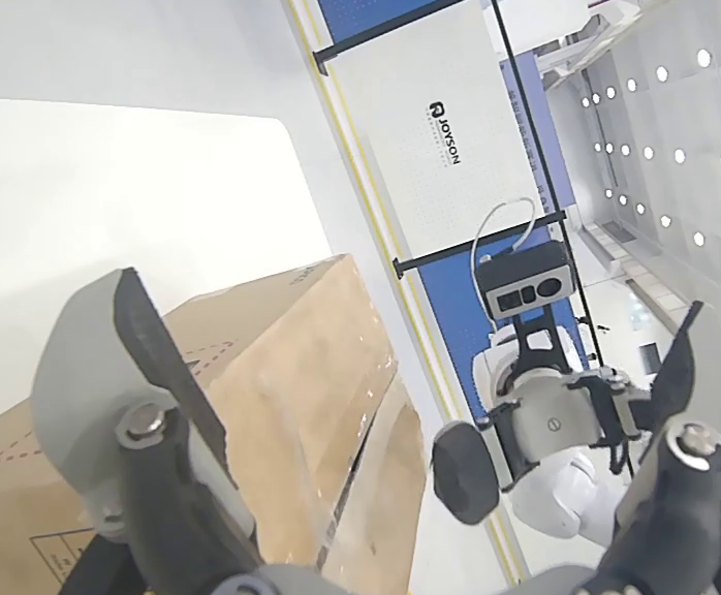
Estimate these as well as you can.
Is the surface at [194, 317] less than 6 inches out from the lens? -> No.
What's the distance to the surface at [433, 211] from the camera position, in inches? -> ~123.7 inches.
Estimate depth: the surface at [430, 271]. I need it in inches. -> ~130.0 inches.
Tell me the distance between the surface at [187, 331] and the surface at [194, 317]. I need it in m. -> ~0.038 metres.
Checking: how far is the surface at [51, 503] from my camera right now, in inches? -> ~7.6 inches.
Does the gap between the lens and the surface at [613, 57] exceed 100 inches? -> Yes.
